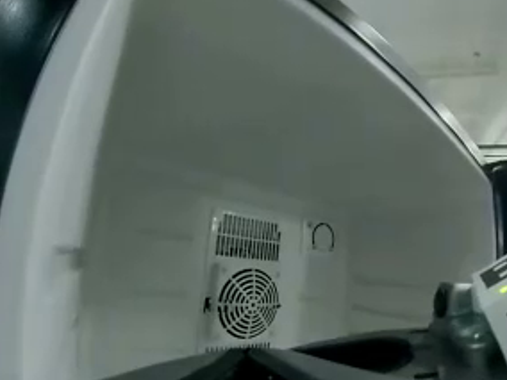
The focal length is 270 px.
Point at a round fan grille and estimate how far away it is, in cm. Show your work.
Location: (249, 298)
Edge pixels: (223, 328), (271, 280)
Size in the image = √((271 − 223)² + (328 − 280)²) = 68 px
Physical size ≈ 7.9 cm
Distance from the camera = focal length × physical size ÷ size in the image = 270 × 7.9 ÷ 68 = 31.4 cm
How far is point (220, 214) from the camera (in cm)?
29.9
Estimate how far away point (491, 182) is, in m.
0.24
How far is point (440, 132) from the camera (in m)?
0.17
